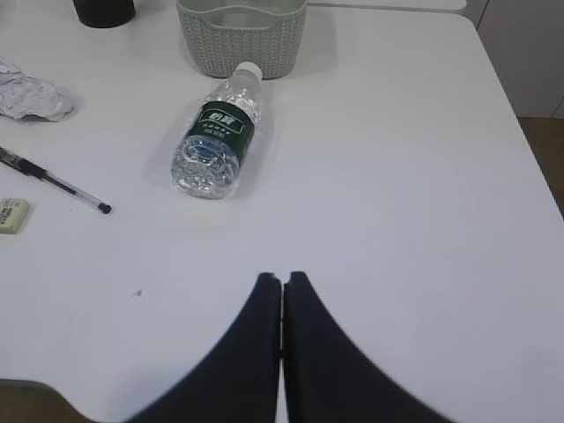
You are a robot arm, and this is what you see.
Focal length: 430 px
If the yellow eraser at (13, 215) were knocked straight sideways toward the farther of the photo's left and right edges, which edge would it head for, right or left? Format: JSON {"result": "right"}
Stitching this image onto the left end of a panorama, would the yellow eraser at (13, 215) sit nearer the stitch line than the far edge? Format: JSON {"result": "no"}
